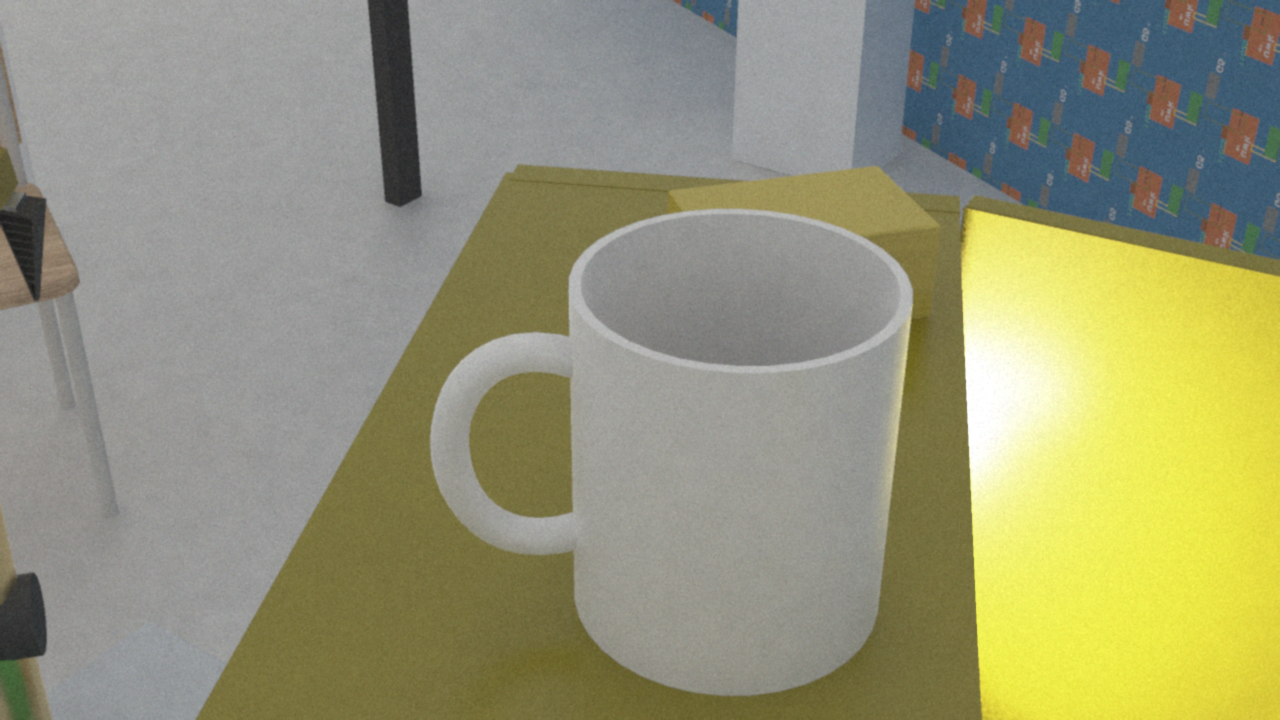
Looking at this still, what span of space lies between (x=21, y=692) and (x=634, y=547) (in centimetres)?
89.5

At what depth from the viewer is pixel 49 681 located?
7.452ft

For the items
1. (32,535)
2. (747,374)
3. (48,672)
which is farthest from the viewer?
(32,535)

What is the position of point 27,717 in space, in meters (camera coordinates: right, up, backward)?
(-0.456, -0.266, -1.141)

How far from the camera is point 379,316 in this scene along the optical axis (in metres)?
3.214

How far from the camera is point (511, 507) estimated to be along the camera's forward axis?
0.467 metres

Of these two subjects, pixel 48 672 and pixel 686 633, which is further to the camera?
pixel 48 672

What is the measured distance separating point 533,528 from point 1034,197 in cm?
342.1

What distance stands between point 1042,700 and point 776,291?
16.07 inches

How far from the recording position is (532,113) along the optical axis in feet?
13.701

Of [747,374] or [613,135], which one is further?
[613,135]

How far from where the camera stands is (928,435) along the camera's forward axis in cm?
50.2

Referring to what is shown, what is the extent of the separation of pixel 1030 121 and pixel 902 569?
3338 millimetres

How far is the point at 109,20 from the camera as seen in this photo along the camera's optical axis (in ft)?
15.768

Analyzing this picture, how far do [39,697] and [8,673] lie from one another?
42mm

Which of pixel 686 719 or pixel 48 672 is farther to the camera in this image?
pixel 48 672

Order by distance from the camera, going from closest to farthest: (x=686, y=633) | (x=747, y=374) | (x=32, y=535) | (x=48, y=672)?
(x=747, y=374) < (x=686, y=633) < (x=48, y=672) < (x=32, y=535)

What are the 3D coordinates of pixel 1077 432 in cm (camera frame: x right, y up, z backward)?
(19.3, -3.2, -67.5)

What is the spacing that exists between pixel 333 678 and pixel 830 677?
131 millimetres

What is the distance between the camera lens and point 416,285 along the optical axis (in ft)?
10.930

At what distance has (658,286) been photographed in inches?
16.65

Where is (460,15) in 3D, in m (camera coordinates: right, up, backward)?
(-0.570, 1.095, -4.872)

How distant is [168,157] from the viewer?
12.816 ft
